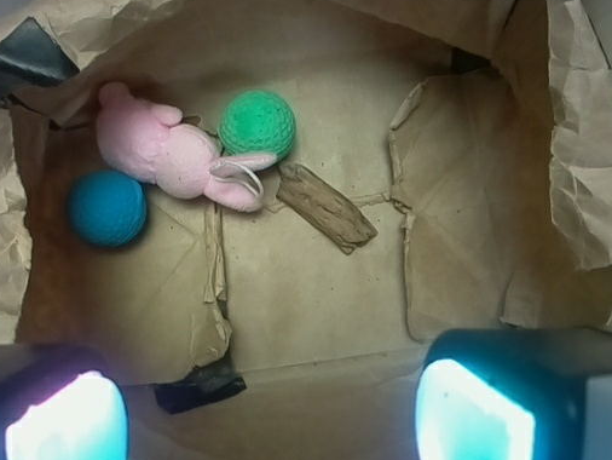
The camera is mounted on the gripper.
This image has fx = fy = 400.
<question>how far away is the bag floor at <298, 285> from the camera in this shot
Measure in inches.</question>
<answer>Around 8.9 in.</answer>
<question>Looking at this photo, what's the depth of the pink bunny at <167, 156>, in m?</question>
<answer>Around 0.185 m.</answer>
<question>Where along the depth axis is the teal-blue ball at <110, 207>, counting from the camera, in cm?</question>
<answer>Around 18.8 cm.</answer>
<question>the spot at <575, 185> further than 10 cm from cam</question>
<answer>Yep.</answer>
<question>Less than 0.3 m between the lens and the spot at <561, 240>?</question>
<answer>Yep.</answer>
